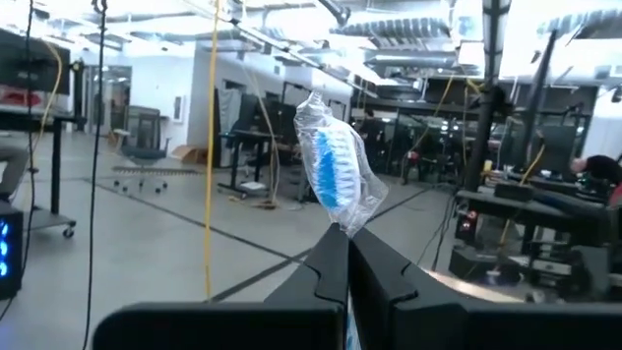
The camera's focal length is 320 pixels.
[INFO] dist pixel (290, 46) to pixel (177, 83) (metres): 2.0
[INFO] pixel (290, 46) z distance from camera (metres): 5.5
[INFO] viewer distance to pixel (177, 83) (metres): 5.5
[INFO] viewer distance to pixel (467, 235) (metres): 3.8
[INFO] depth at pixel (370, 48) (metres): 5.4
[INFO] pixel (155, 224) depth estimate (metres): 3.0
[INFO] pixel (504, 102) camera distance (metres): 1.2
